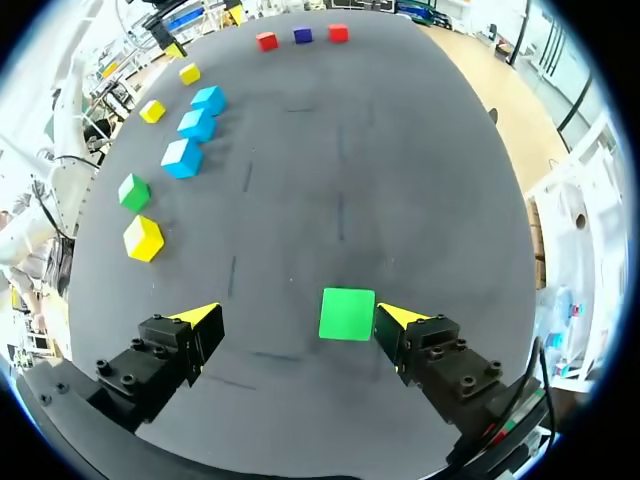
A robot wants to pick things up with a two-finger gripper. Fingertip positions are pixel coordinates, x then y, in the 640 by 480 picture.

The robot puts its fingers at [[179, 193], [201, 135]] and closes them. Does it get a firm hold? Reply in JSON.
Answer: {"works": false, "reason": "blocked"}

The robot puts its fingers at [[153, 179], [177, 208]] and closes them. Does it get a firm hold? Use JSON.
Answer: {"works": false, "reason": "misses"}

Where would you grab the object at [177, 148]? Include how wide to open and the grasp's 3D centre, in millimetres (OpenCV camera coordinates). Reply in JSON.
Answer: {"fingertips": [[161, 174], [216, 151]], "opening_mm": 79, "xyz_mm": [-130, -75, 194]}

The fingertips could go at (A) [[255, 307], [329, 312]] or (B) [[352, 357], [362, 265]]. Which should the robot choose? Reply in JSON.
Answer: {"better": "B", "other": "finger_hits_object"}

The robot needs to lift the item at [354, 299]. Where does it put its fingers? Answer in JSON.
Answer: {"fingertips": [[307, 310], [383, 312]]}

